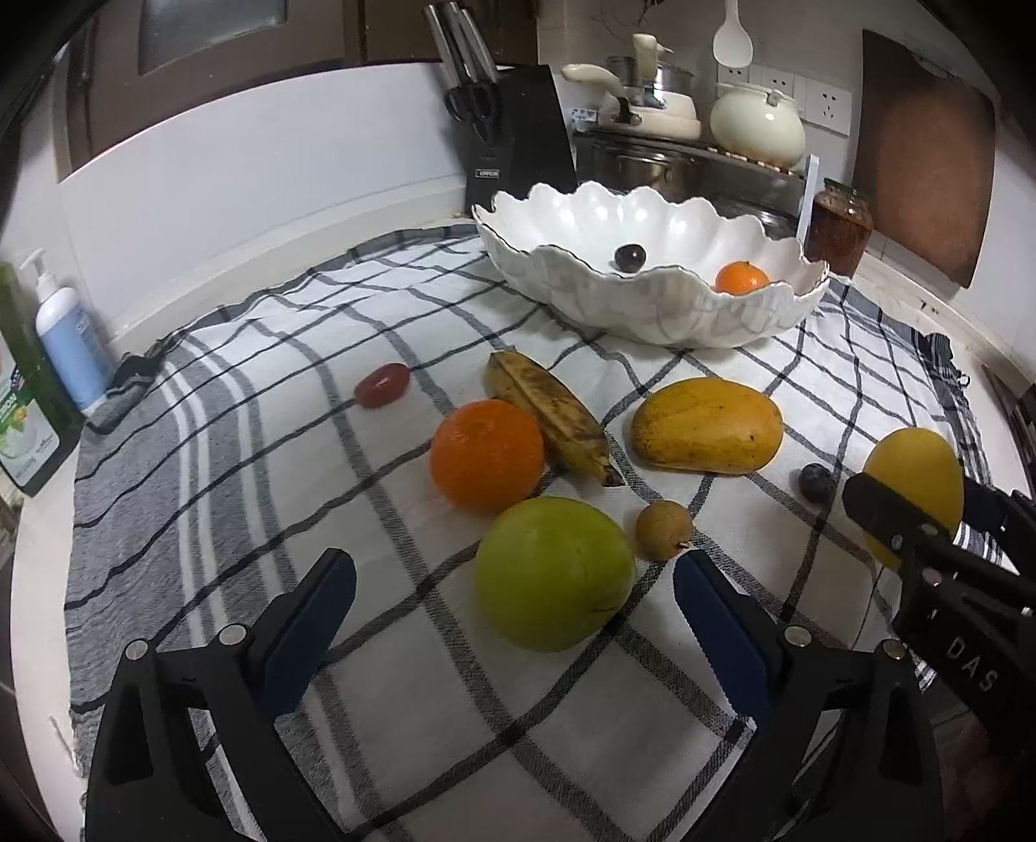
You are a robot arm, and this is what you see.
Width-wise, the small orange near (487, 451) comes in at 1.7 in.
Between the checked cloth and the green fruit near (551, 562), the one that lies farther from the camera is the checked cloth.
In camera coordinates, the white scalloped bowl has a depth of 7.3 in.
